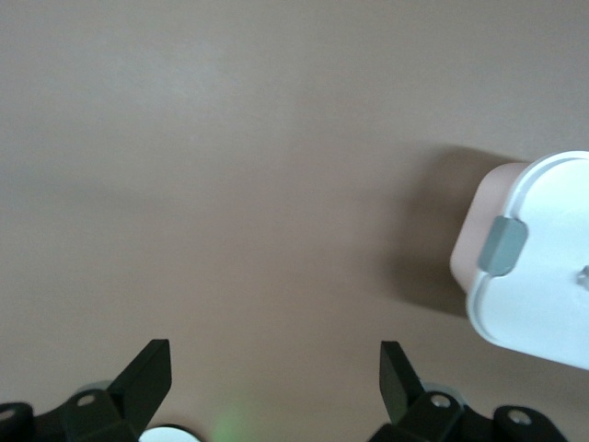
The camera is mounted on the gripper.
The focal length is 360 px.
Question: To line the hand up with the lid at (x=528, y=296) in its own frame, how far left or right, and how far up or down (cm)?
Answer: right by 27.3, down by 4.0

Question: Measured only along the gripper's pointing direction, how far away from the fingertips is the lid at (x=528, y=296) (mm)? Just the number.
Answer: 235

